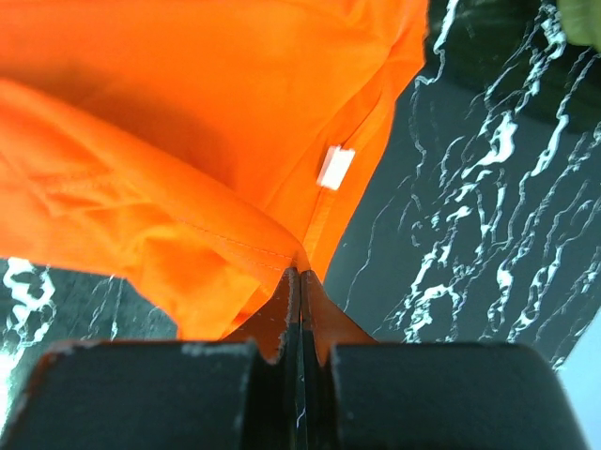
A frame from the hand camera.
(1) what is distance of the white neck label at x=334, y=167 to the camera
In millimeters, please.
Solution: 237
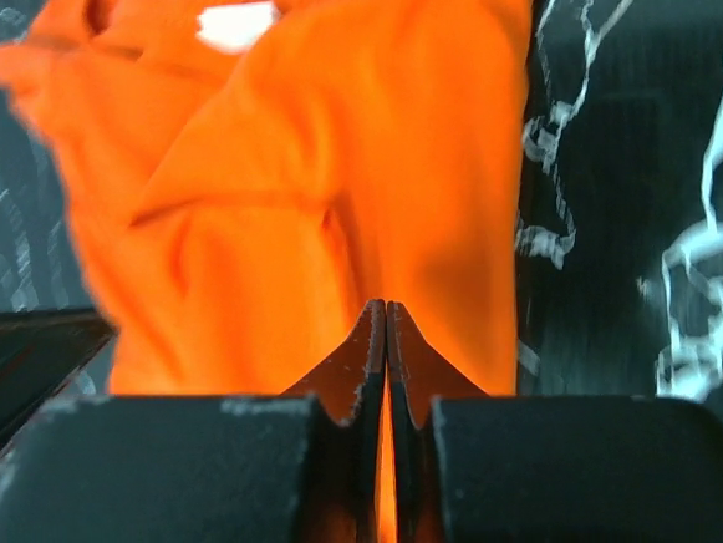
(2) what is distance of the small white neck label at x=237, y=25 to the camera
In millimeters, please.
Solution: 166
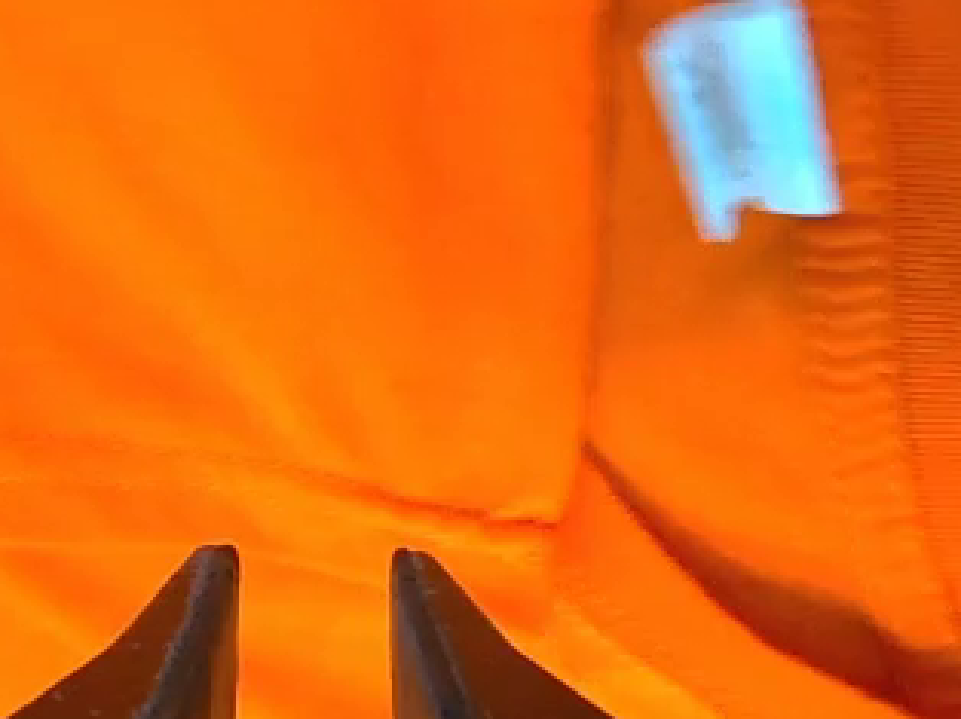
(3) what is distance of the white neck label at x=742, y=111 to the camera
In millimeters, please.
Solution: 139
